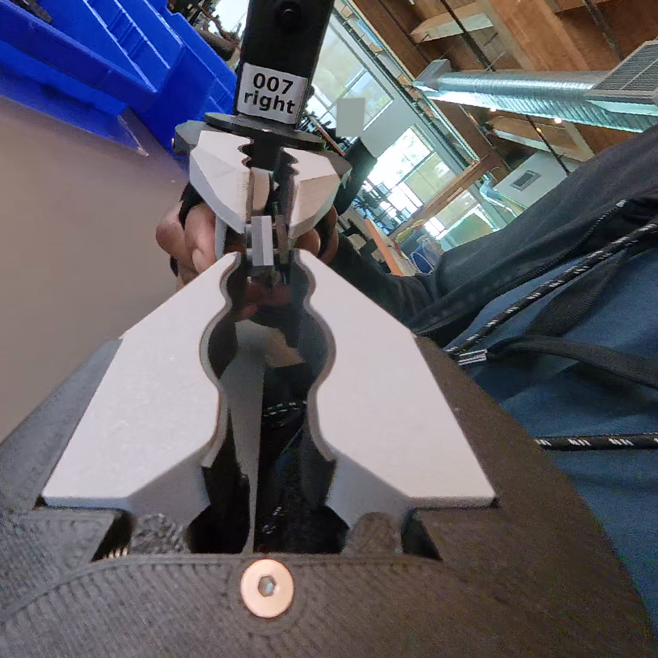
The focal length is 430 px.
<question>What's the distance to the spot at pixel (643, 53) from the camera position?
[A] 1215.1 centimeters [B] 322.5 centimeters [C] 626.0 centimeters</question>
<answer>[B]</answer>
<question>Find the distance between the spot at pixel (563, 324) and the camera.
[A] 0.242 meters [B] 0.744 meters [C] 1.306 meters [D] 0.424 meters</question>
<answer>[A]</answer>
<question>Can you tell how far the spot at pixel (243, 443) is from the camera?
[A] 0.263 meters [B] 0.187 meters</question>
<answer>[A]</answer>
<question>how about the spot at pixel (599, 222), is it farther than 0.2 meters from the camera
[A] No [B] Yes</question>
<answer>[B]</answer>
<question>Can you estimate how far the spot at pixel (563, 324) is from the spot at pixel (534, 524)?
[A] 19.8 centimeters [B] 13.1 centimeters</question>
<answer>[A]</answer>
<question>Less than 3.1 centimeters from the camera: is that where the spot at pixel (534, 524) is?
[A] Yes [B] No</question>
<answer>[B]</answer>
